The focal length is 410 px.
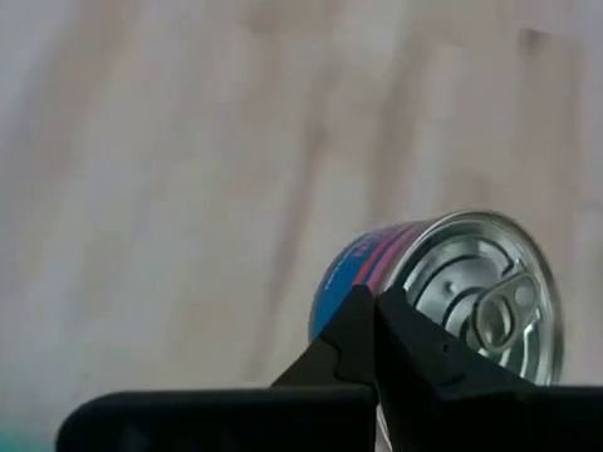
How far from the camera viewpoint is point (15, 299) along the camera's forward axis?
245 millimetres

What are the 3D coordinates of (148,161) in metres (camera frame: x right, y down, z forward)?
(-0.097, -0.041, 0.268)

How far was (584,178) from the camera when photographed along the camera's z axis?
0.271m

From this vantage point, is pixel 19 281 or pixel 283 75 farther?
pixel 283 75

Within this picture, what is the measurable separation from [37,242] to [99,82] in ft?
0.368

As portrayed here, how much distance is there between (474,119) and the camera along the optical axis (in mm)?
281

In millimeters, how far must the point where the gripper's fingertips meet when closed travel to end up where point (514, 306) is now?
53

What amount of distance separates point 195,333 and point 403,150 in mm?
177

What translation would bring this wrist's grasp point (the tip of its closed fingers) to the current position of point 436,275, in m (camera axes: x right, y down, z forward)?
(0.022, -0.005, 0.013)

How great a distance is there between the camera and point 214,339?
24.0 cm

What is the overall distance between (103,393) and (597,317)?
303mm

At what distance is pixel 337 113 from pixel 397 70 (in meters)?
0.058

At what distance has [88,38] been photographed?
29.0cm

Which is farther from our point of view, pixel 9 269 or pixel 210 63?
pixel 210 63

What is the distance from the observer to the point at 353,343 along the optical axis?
0.237ft

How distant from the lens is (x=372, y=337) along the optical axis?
75 millimetres

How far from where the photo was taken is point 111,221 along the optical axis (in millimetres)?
257

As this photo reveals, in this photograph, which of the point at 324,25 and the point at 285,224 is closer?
the point at 285,224

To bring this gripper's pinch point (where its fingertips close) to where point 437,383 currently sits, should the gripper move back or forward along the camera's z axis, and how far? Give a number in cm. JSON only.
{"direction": "back", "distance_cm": 5.0}

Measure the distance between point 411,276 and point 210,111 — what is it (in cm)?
20.7

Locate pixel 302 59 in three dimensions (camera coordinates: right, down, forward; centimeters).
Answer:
(0.1, -11.8, 29.0)

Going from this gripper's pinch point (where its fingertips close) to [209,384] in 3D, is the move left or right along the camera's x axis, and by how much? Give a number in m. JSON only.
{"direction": "left", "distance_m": 0.071}

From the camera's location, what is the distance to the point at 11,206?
259 millimetres

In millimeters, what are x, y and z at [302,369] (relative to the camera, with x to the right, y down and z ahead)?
(0, 23, 64)

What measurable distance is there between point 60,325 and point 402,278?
0.696 ft
